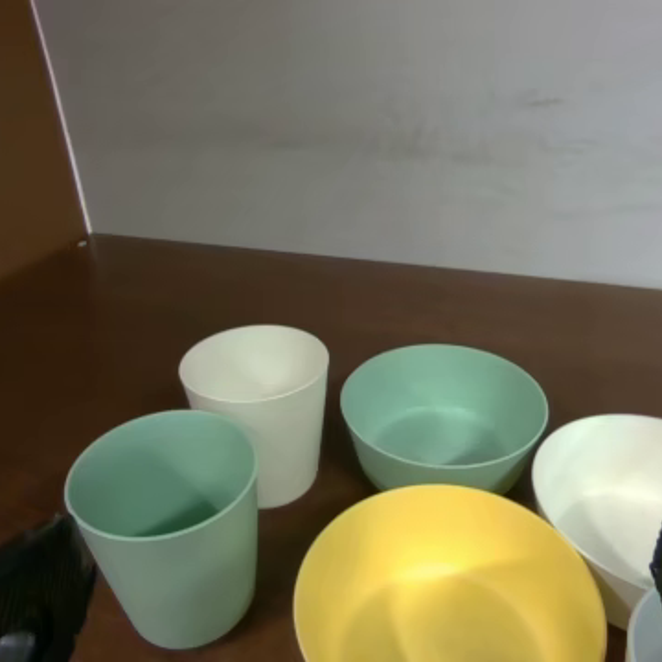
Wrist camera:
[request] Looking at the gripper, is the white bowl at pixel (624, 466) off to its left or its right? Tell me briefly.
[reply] Looks like right.
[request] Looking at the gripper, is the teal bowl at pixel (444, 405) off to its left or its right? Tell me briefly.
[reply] Looks like right.
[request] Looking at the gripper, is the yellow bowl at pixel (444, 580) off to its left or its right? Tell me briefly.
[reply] Looks like right.
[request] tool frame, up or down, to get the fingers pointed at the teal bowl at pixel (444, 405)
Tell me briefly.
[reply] Shift down.
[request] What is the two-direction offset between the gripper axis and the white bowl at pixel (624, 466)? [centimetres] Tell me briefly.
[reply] Move 14.1 cm right and 14.6 cm down.
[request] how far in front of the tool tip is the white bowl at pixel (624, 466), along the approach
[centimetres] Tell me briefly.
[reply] About 20.2 cm.
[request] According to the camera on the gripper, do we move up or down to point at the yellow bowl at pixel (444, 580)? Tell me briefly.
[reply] Down, in the camera frame.
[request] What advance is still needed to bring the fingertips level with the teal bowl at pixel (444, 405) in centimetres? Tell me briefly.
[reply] Still 27.5 cm.
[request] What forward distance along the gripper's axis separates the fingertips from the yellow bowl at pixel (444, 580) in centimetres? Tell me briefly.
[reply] Still 13.5 cm.
